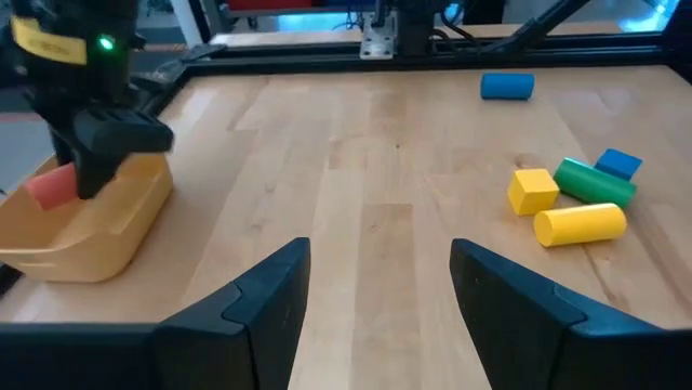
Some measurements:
Give me the fingertip distance to the blue block @ (616, 163). 315 millimeters
Work out how far left or right the blue cylinder @ (503, 86) is from the claw. Right by 187 millimeters
wrist view, how much up or down to line the jaws with the blue cylinder @ (503, 86)? Up by 38 millimeters
How much approach distance remains between the fingertips and the green block @ (585, 183)? 200 millimeters
How deep is the blue cylinder @ (503, 86) relative to the fingertips, in the gripper's pointing direction? 374 millimeters
Is the green block @ (585, 183) on the left or right of the gripper as seen in the photo? Right
